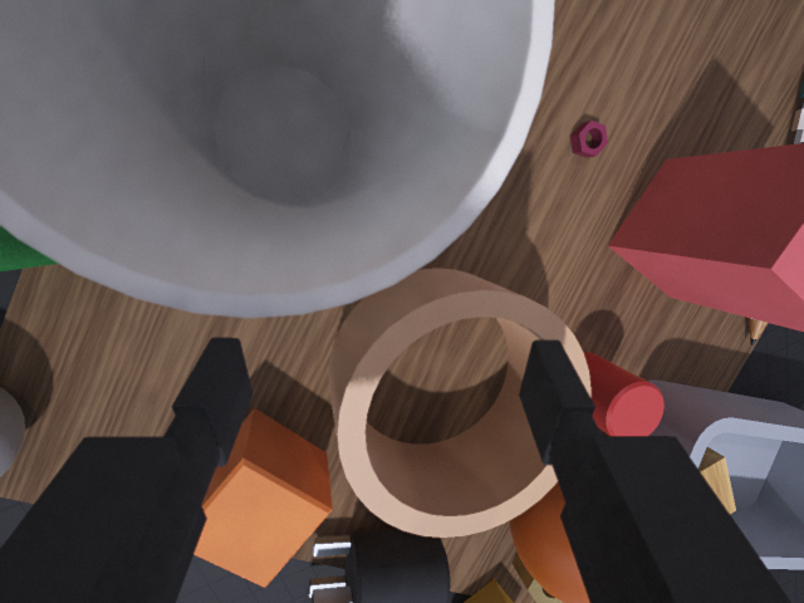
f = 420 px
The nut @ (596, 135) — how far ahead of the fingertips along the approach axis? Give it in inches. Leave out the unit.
3.6
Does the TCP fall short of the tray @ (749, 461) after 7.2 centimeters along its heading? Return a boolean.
False
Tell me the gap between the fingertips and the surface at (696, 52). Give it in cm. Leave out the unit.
19.7
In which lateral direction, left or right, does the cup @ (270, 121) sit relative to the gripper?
left
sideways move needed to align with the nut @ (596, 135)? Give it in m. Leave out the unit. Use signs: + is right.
0.090
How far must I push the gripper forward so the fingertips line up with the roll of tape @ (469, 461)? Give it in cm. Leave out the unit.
1.7
